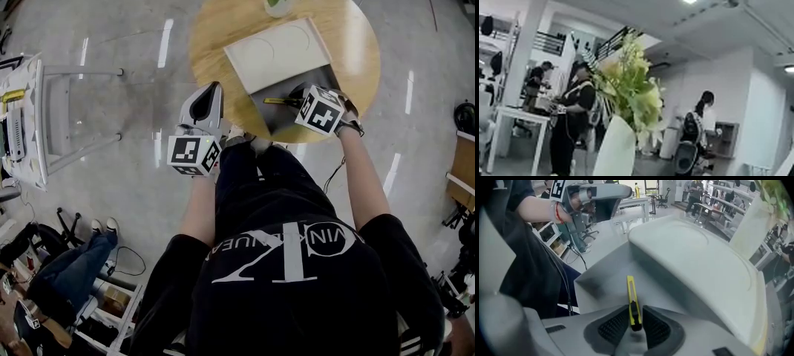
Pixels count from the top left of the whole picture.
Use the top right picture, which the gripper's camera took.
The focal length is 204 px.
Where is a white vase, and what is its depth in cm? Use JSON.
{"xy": [611, 169], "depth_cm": 37.1}
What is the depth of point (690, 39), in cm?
405.2
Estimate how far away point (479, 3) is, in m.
5.26
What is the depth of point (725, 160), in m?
3.50
